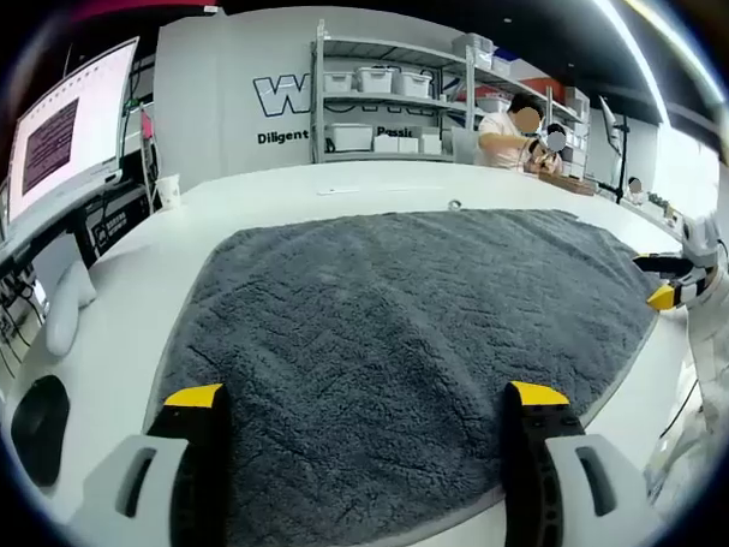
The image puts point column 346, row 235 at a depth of 290 mm.
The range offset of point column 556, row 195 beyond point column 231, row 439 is 605 mm.
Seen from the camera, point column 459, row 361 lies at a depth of 133 mm.
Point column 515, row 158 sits 1275 mm from the camera.
